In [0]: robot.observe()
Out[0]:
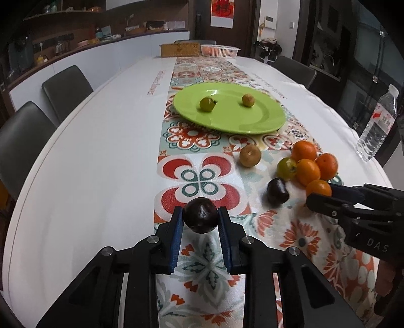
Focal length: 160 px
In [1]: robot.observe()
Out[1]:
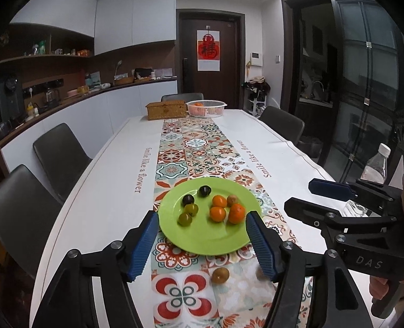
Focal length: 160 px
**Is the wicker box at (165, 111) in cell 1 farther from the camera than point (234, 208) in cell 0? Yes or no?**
Yes

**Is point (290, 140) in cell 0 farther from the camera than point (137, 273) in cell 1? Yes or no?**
Yes

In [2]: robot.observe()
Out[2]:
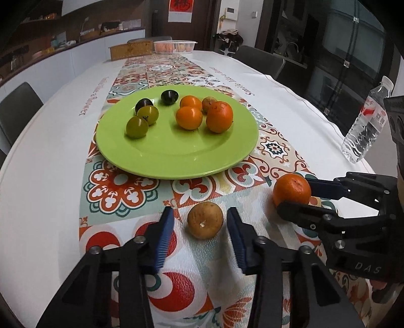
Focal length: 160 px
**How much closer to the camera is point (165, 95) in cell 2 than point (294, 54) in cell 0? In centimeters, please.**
99.6 centimetres

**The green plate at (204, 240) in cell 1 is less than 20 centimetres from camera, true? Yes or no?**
No

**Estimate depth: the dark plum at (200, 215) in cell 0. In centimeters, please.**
About 10.7 centimetres

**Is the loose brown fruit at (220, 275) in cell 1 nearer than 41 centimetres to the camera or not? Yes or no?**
Yes

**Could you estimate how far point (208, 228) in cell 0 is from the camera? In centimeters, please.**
About 10.9 centimetres

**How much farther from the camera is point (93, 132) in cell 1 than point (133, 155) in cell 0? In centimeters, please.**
110.1 centimetres

